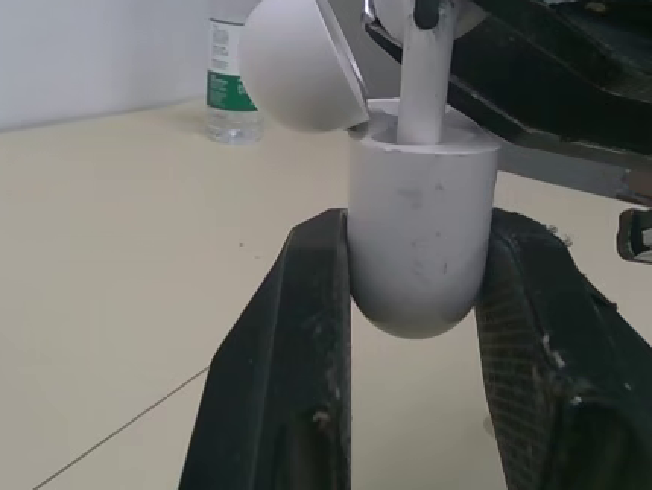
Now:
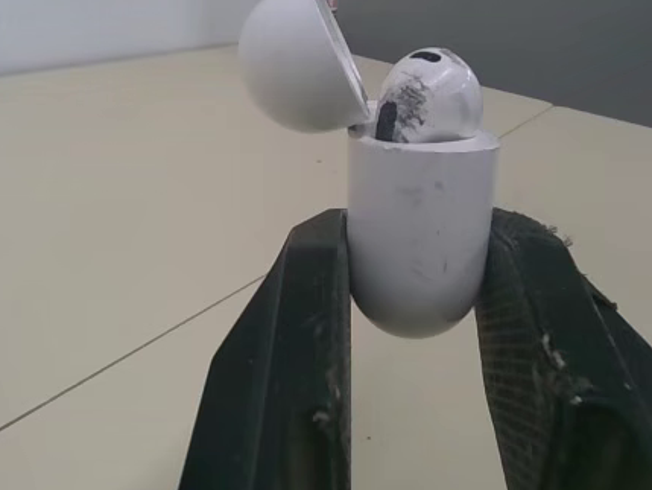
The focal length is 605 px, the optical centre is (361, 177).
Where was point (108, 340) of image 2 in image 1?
out of view
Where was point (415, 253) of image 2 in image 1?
moved
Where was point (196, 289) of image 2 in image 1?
[90, 419]
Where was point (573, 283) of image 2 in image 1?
on the gripper
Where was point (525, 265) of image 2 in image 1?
on the gripper
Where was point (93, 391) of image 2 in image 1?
out of view
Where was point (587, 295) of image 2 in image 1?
on the gripper
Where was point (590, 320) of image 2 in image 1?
on the gripper
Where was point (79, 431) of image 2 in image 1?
out of view
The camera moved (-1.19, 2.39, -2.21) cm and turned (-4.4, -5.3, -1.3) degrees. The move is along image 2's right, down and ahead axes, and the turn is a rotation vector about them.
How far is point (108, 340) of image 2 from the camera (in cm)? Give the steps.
Match in image 1: out of view, so can't triangulate
Depth ≈ 24.4 cm
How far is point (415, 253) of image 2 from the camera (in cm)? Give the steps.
Match in image 1: it moved, so can't triangulate
Depth ≈ 7.8 cm
